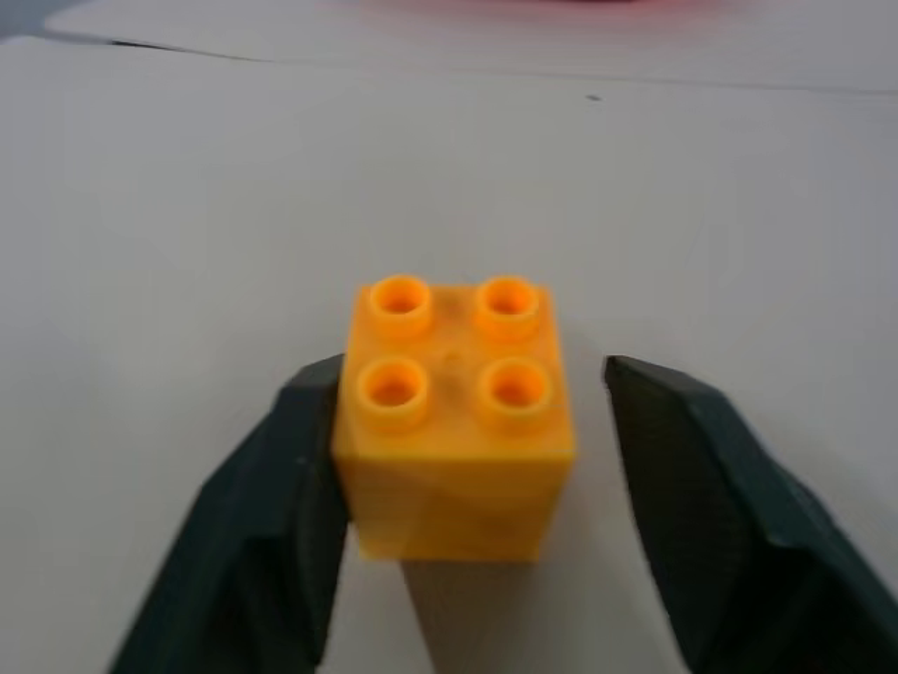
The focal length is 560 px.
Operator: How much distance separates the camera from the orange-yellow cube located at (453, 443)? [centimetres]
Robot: 6.9 centimetres.
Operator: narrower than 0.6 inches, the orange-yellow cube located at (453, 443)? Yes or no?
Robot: No.
